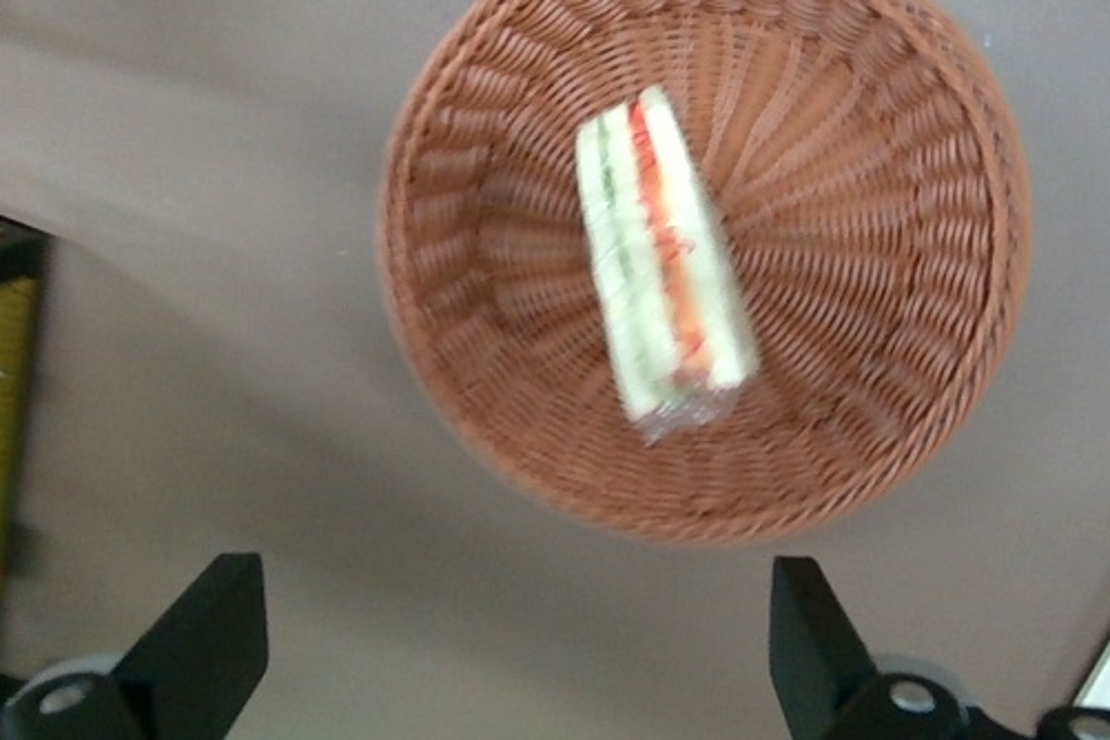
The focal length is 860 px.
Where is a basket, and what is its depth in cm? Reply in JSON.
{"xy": [845, 120], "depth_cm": 40.0}
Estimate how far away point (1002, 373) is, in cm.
43.8
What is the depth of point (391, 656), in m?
0.543
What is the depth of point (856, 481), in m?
0.406
